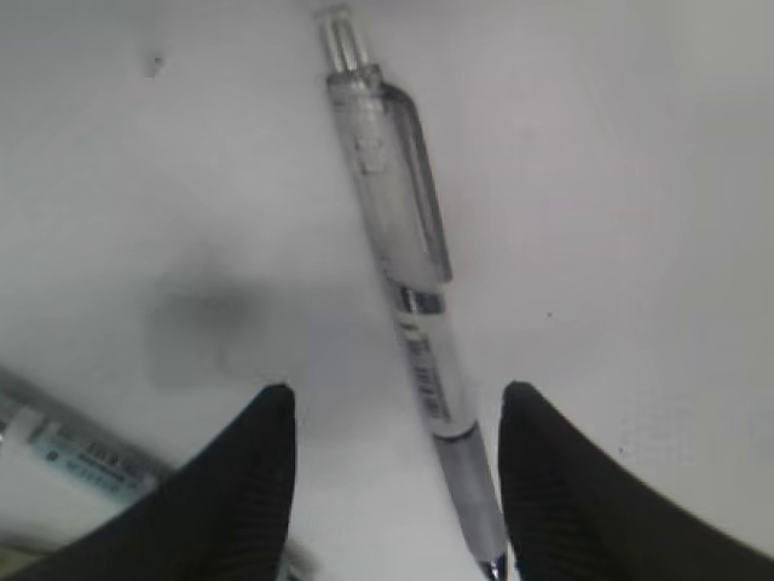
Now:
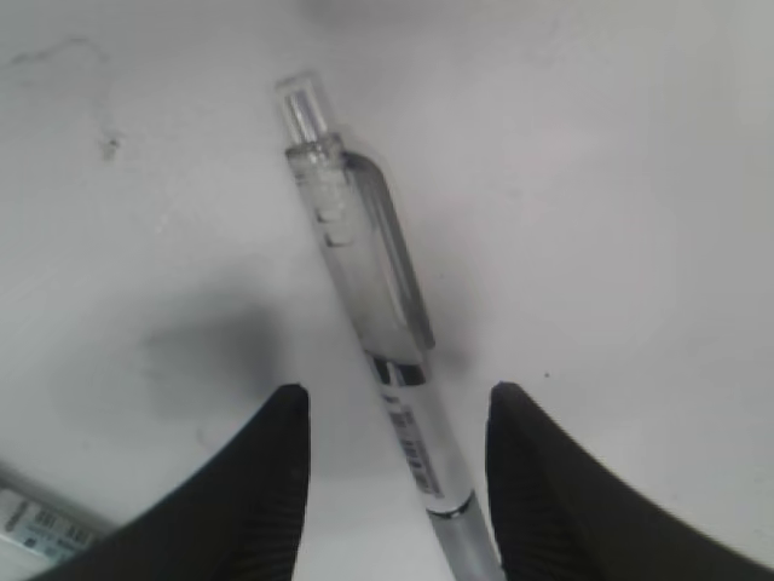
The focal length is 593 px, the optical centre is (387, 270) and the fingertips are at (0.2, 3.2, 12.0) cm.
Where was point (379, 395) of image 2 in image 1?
[394, 326]
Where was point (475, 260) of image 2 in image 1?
[493, 200]
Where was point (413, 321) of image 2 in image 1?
[434, 254]
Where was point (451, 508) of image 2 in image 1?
[456, 433]
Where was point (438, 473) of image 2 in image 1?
[449, 400]
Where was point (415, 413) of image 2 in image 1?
[431, 341]
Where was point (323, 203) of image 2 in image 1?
[360, 131]
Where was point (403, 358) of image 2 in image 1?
[423, 288]
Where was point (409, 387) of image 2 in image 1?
[427, 316]
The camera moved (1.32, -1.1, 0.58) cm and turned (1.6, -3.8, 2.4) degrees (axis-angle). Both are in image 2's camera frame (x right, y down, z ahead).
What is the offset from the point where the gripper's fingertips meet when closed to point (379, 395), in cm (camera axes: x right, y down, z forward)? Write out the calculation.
Match in image 1: (394, 326)
Lens distortion: small
Corrected for the turn = (394, 326) rotated by (-1.6, 3.8, -2.4) degrees = (436, 342)
Parallax in x = 436 − 379 = 57 px
Pixels from centre = 436 − 387 = 49 px
Depth = (focal length × move right − pixels from centre × move ahead) / parallax = (593 × 1.32 − 49 × 0.58) / 57 = (782.76 − 28.42) / 57 = 754.34 / 57 = 13.2 cm
Right of the camera = (x − centre x) × depth / focal length = (379 − 387) × 13.2 / 593 = -0.2 cm
Down from the camera = (y − centre y) × depth / focal length = (395 − 270) × 13.2 / 593 = 2.8 cm
From the fingertips = (right, down, depth) − fingertips = (-0.2, 2.8, 13.2) − (0.2, 3.2, 12.0) = (-0.4, -0.4, 1.2) cm
If I closed now, would that point be between the fingertips? maybe
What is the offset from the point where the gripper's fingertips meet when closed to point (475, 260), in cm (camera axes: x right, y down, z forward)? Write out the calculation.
Match in image 1: (493, 200)
Lens distortion: small
Corrected for the turn = (493, 200) rotated by (-1.6, 3.8, -2.4) degrees = (531, 211)
Parallax in x = 531 − 475 = 56 px
Pixels from centre = 531 − 387 = 144 px
Depth = (focal length × move right − pixels from centre × move ahead) / parallax = (593 × 1.32 − 144 × 0.58) / 56 = (782.76 − 83.52) / 56 = 699.24 / 56 = 12.5 cm
Right of the camera = (x − centre x) × depth / focal length = (475 − 387) × 12.5 / 593 = 1.9 cm
Down from the camera = (y − centre y) × depth / focal length = (260 − 270) × 12.5 / 593 = -0.2 cm
From the fingertips = (right, down, depth) − fingertips = (1.9, -0.2, 12.5) − (0.2, 3.2, 12.0) = (1.7, -3.4, 0.5) cm
If I closed now, would that point be between the fingertips? no
